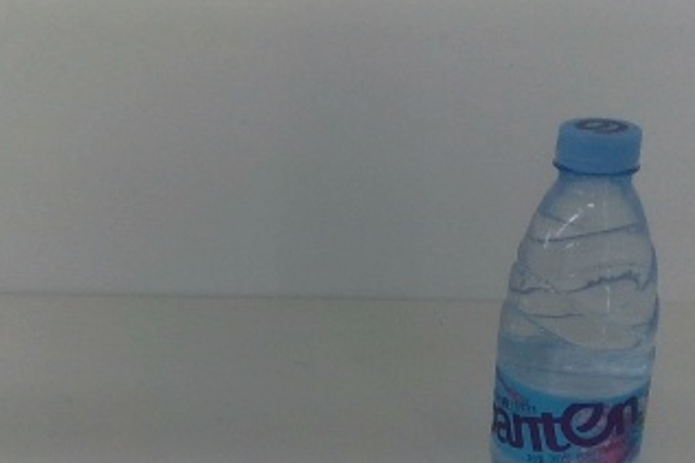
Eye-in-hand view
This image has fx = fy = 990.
How much distance lies between the bottle near x=577, y=328 and the blue cap near x=597, y=143, point to point? Tell me briefly. The 3D distance between the bottle near x=577, y=328 and the blue cap near x=597, y=143 comes to 2.9 inches.
How wide should I open the fingers to get around the blue cap? Tell me briefly. For the blue cap, the width is 1.2 inches.
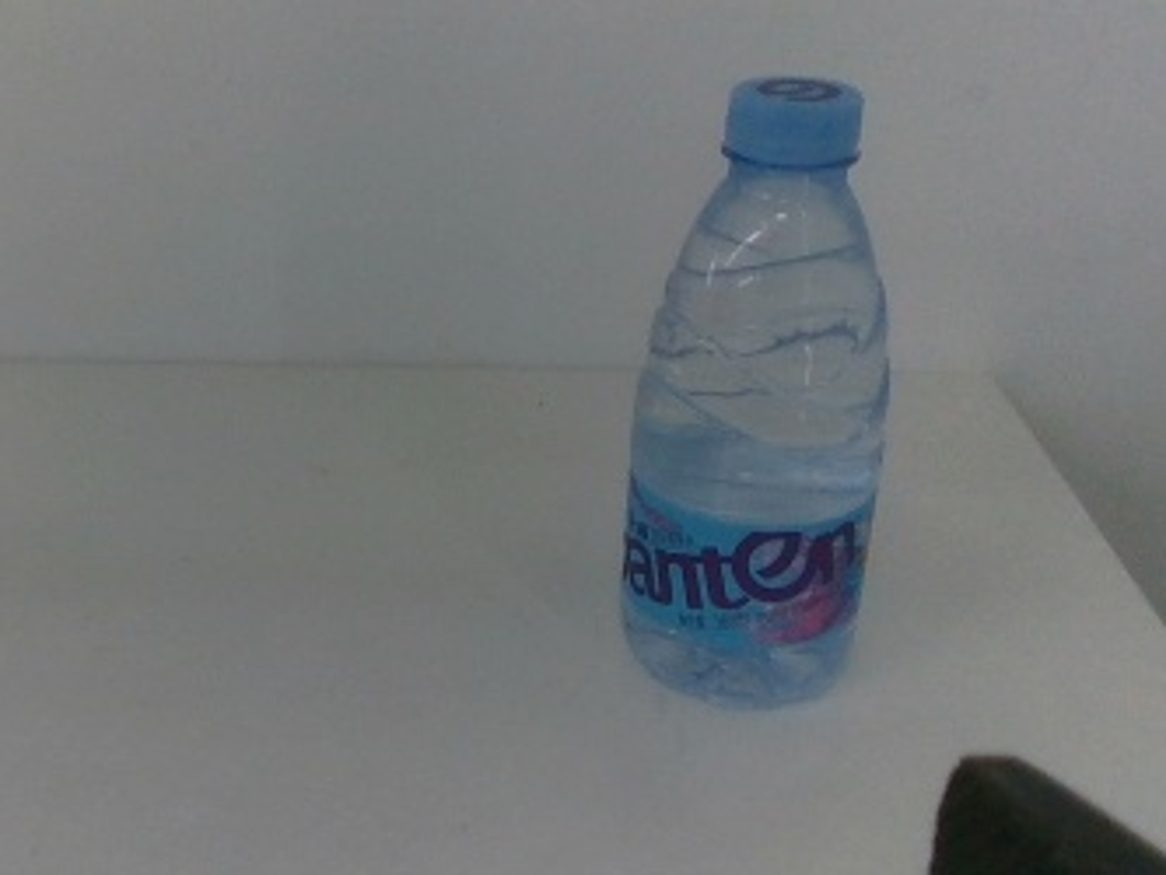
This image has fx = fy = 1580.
How much distance lies between the bottle near x=761, y=400 and the blue cap near x=793, y=117, point to point? Tell me briefly. The 3D distance between the bottle near x=761, y=400 and the blue cap near x=793, y=117 comes to 2.8 inches.
How wide should I open the fingers to get around the bottle? Tell me briefly. For the bottle, the width is 2.5 inches.
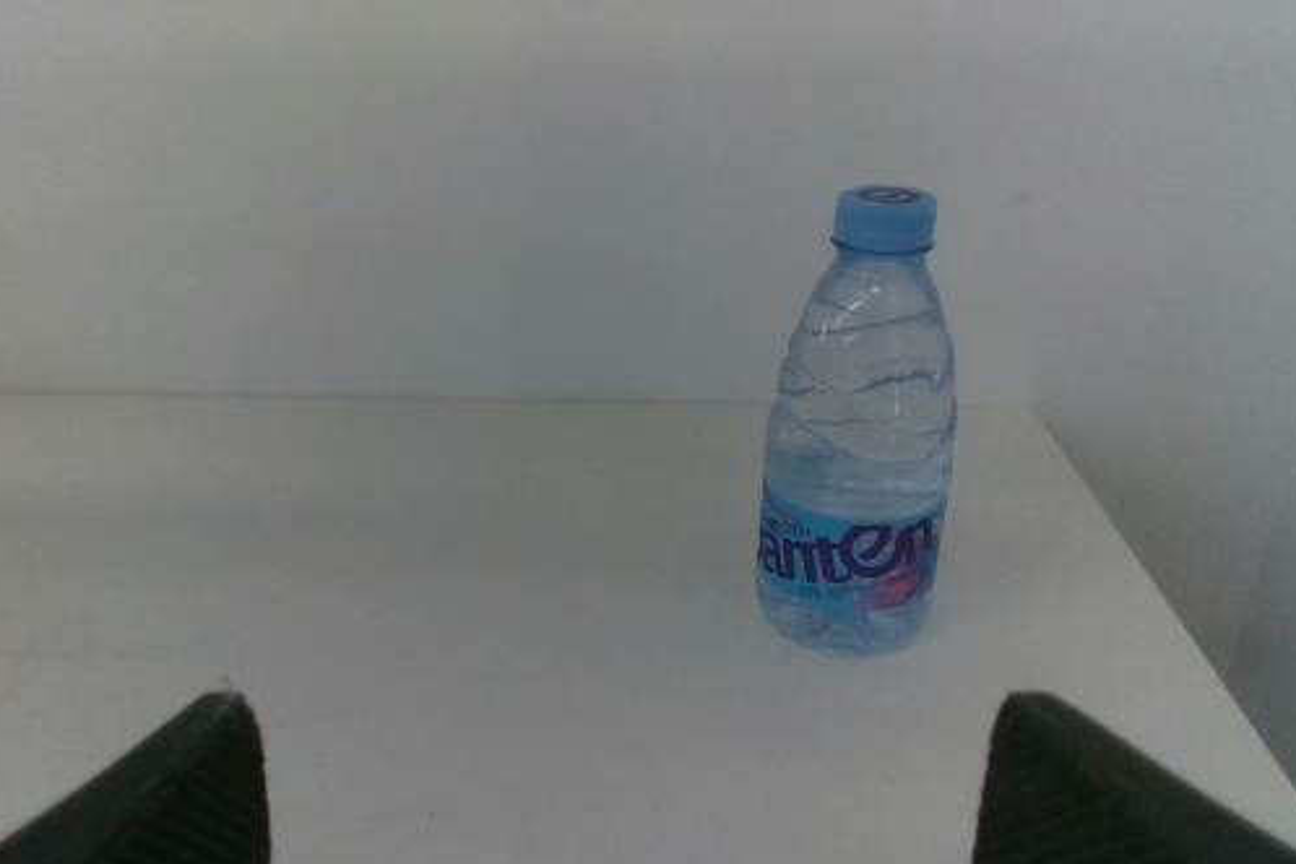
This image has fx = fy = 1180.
How much distance lies between the bottle near x=860, y=433 and the blue cap near x=883, y=212, point to point? Tell me briefly. The 3D distance between the bottle near x=860, y=433 and the blue cap near x=883, y=212 comes to 3.0 inches.
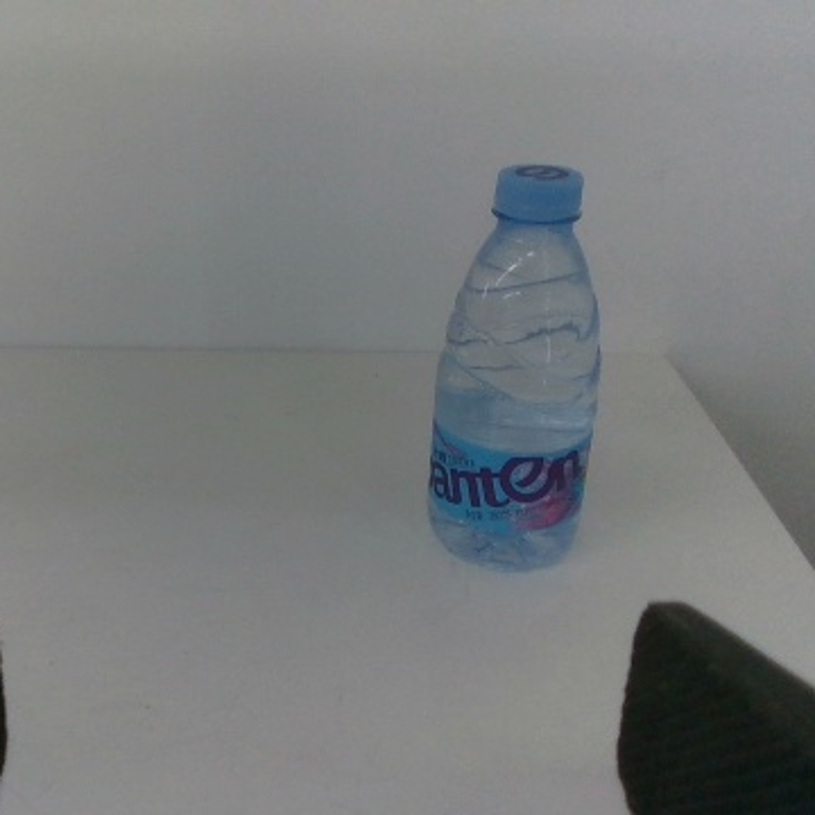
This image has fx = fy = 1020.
How much distance lies between the blue cap near x=539, y=189 and the bottle near x=519, y=365, point to point? Tell me briefly. The 3D distance between the blue cap near x=539, y=189 and the bottle near x=519, y=365 comes to 2.7 inches.
